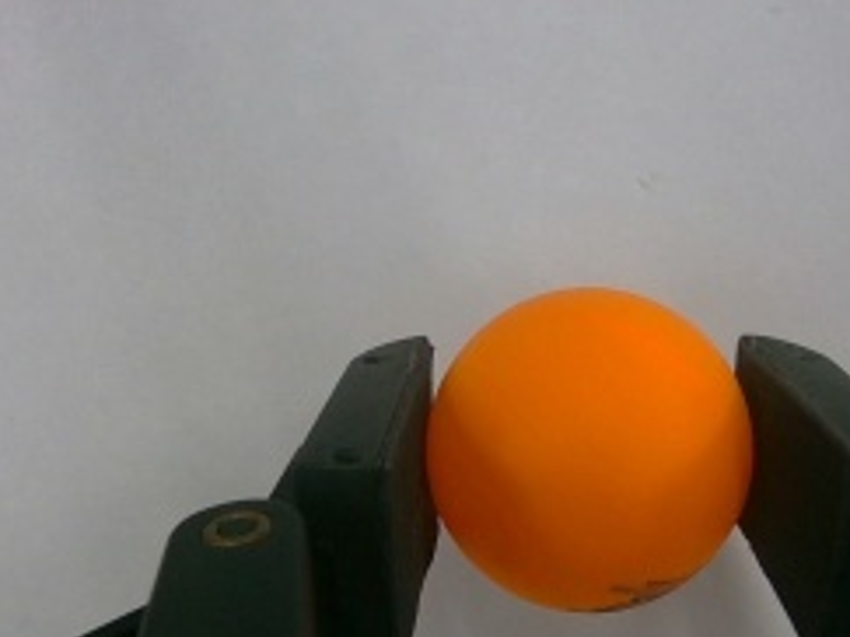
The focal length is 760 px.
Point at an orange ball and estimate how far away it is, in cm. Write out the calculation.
Pixel: (589, 435)
Edges: (589, 288), (589, 610)
Span in pixels = 610 - 288 = 322 px
Physical span ≈ 4.1 cm
Depth = focal length * physical span / span in pixels = 760 * 4.1 / 322 = 9.7 cm
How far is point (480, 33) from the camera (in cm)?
15.2
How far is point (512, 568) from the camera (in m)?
0.093
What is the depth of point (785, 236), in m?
0.142
